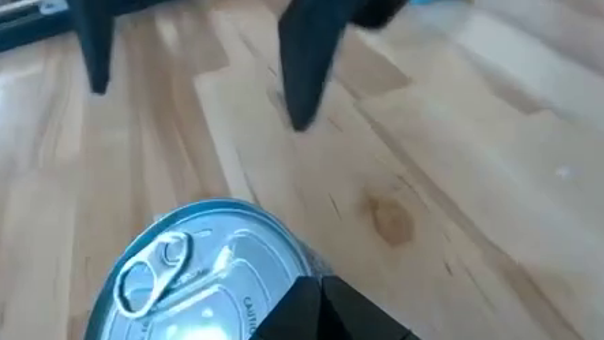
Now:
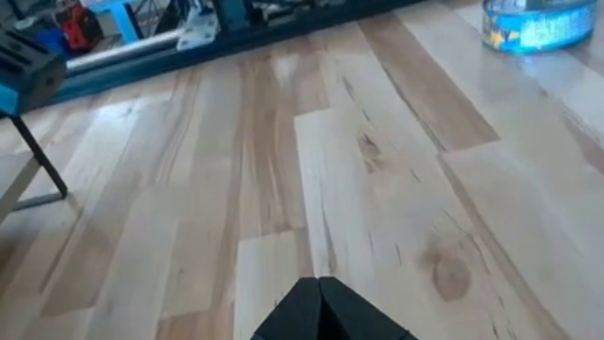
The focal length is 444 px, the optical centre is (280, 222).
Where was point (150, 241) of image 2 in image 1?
[42, 230]
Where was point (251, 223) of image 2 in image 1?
[163, 194]
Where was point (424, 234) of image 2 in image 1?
[357, 182]
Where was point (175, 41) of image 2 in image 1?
[36, 5]
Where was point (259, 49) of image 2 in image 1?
[140, 12]
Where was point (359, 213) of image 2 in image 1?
[284, 170]
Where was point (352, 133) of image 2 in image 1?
[261, 89]
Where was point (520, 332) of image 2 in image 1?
[472, 265]
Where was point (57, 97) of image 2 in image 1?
out of view
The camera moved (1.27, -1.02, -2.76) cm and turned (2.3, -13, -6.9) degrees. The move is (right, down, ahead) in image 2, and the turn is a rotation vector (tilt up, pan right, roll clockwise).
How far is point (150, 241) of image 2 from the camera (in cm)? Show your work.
Match in image 1: (42, 230)
Lens distortion: small
With the camera's turn undone = (42, 230) rotated by (-2.3, 13, 6.9) degrees = (159, 226)
Parallax in y = 226 - 241 = -15 px
Pixels from centre = 226 - 222 = 4 px
Depth = (focal length · move down - pixels from centre · move ahead) / parallax = (444 · (-1.02) - 4 · (-2.76)) / (-15) = (-452.88 - (-11.04)) / (-15) = -441.84 / (-15) = 29.5 cm
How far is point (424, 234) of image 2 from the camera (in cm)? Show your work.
Match in image 1: (357, 182)
Lens distortion: small
With the camera's turn undone = (357, 182) rotated by (-2.3, 13, 6.9) degrees = (470, 214)
Parallax in x = 470 - 424 = 46 px
Pixels from centre = 470 - 280 = 190 px
Depth = (focal length · move right - pixels from centre · move ahead) / parallax = (444 · 1.27 - 190 · (-2.76)) / 46 = (563.88 - (-524.4)) / 46 = 1088.28 / 46 = 23.7 cm
